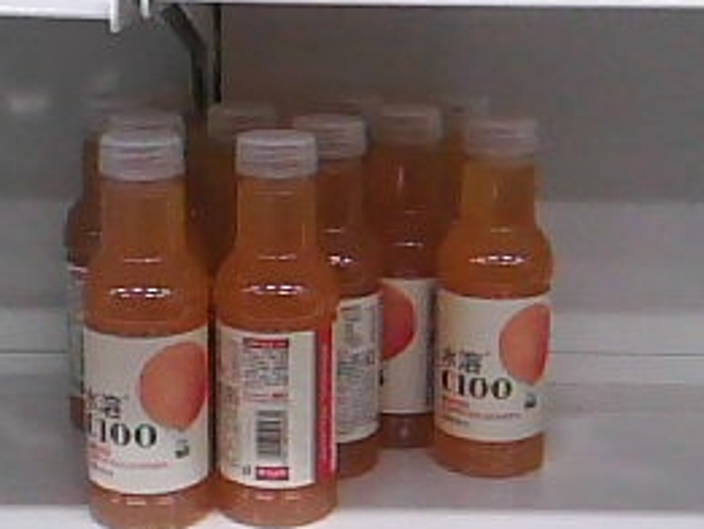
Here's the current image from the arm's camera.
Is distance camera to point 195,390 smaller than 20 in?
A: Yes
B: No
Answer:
B
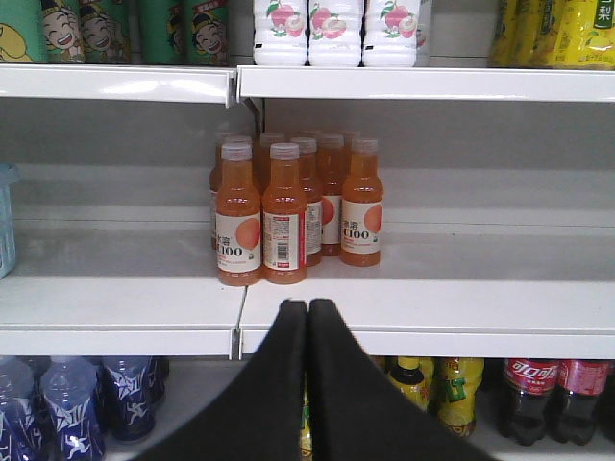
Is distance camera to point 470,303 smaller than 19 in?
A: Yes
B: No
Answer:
B
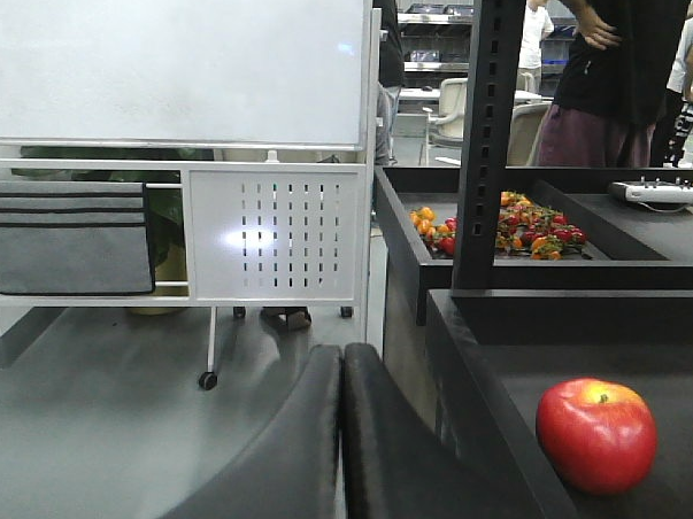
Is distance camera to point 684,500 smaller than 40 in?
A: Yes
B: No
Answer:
A
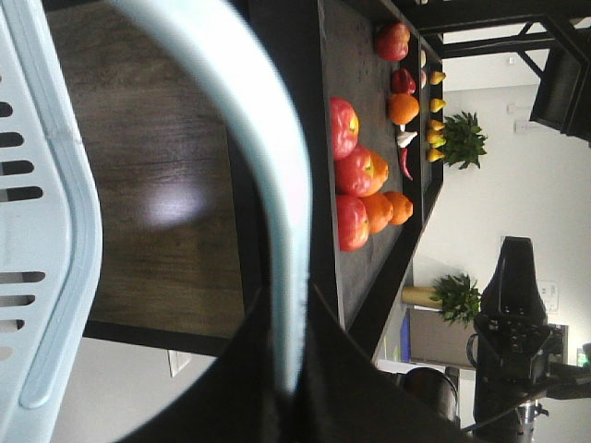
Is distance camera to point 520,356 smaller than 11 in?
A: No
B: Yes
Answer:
A
